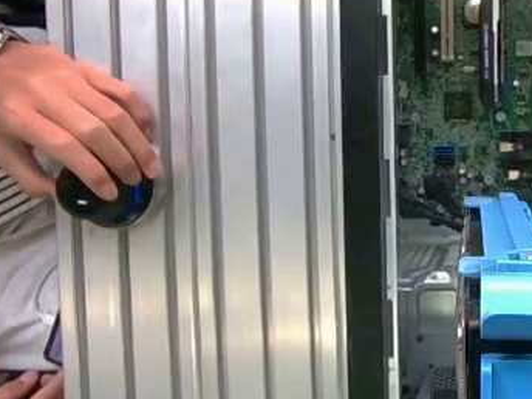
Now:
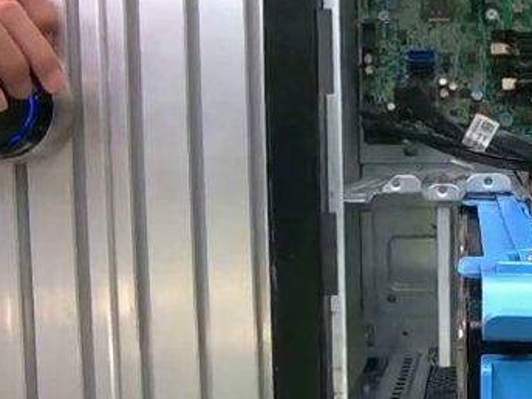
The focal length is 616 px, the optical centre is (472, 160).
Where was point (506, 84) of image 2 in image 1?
[511, 174]
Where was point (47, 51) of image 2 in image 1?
[146, 146]
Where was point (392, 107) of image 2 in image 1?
[421, 191]
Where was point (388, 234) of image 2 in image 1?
[418, 288]
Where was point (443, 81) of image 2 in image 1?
[461, 170]
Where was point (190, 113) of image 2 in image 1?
[259, 190]
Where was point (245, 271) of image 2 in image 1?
[302, 316]
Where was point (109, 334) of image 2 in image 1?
[193, 366]
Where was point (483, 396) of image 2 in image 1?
on the gripper
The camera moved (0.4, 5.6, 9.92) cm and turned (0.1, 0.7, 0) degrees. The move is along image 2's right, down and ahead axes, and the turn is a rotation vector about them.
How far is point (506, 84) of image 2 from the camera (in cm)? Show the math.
Same point in image 1: (511, 174)
Lens distortion: small
With the camera's turn undone = (511, 174) rotated by (-0.1, -0.7, 0) degrees = (503, 175)
Shift in y = 175 - 84 = 91 px
Pixels from centre = 175 - 160 = 15 px
Depth = (focal length * move down - pixels from centre * move ahead) / shift = (616 * 5.6 - 15 * 9.92) / 91 = (3449.6 - 148.8) / 91 = 3300.8 / 91 = 36.3 cm
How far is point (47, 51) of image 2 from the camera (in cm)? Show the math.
Same point in image 1: (146, 146)
Lens distortion: too large to triangulate
Estimated depth: about 37.6 cm
